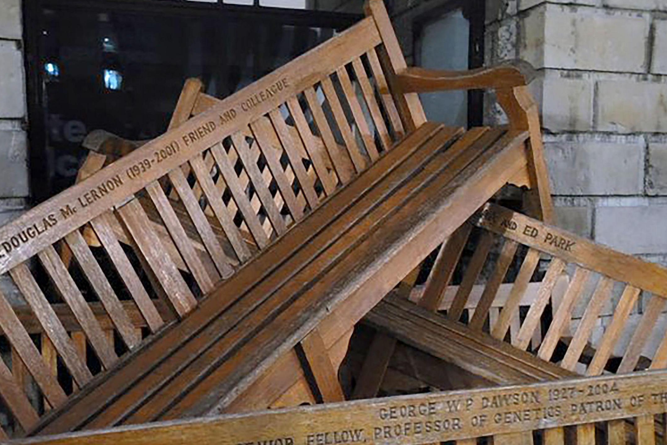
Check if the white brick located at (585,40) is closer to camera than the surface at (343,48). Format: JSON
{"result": false}

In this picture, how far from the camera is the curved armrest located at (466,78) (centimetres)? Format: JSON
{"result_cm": 296}

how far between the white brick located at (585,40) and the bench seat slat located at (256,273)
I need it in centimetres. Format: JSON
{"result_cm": 159}

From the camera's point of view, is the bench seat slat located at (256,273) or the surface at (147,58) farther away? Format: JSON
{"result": "surface at (147,58)"}

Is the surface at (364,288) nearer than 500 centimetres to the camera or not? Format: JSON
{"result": true}

